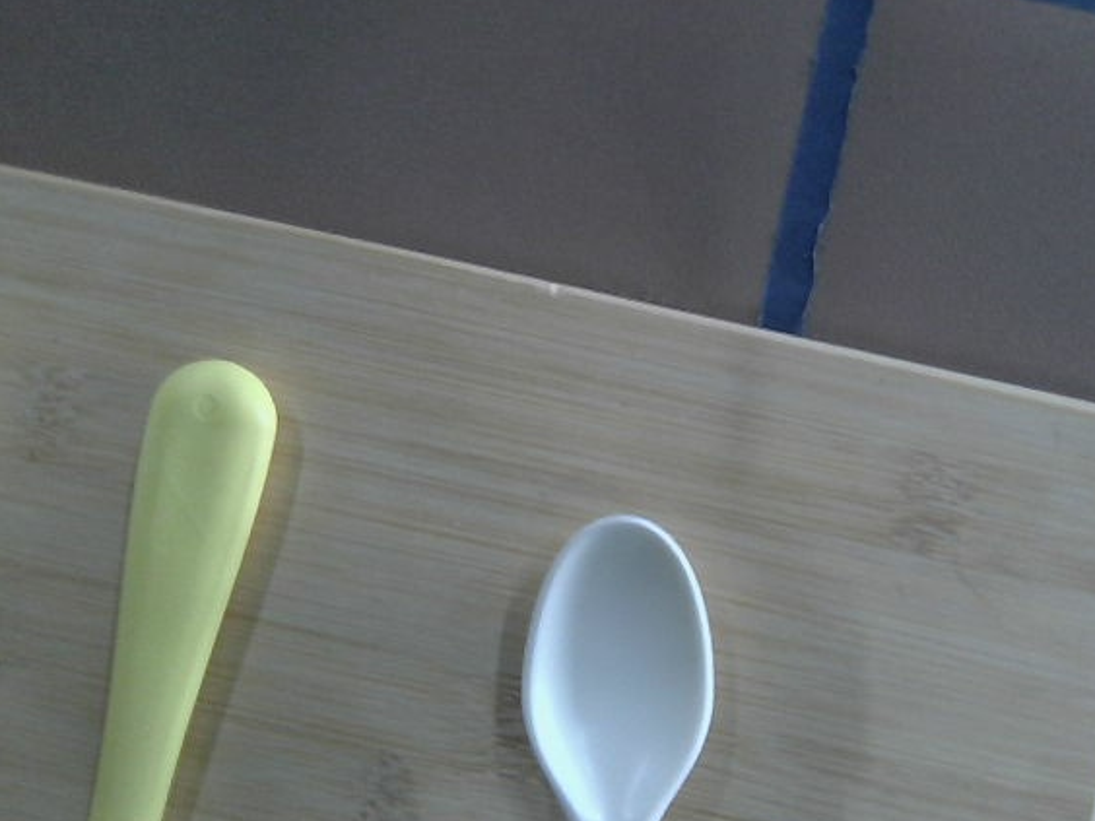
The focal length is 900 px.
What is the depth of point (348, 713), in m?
0.170
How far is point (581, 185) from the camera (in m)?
0.179
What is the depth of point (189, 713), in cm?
16.7
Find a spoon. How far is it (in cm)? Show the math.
Location: (616, 670)
Edge pixels: (525, 718), (711, 718)
Size in the image = 711 - 525 = 186 px
True size: about 3.3 cm
Distance from the camera = focal length * true size / size in the image = 900 * 3.3 / 186 = 16.0 cm
